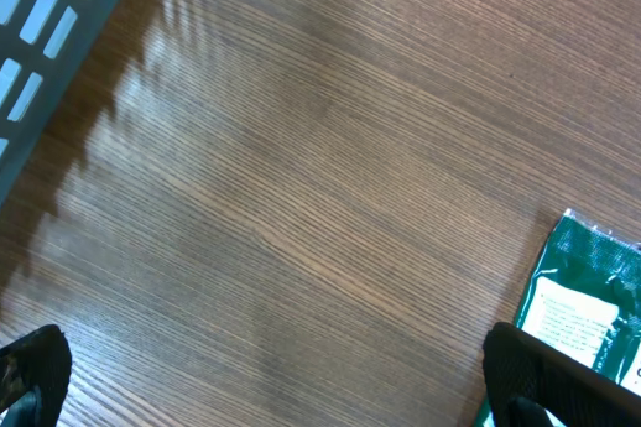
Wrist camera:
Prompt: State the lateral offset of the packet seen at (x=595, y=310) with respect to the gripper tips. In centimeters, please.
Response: Right by 19.8 centimetres

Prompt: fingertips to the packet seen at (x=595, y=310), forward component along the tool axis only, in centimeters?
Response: 12.4 centimetres

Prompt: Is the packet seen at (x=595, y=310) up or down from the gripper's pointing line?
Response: Down

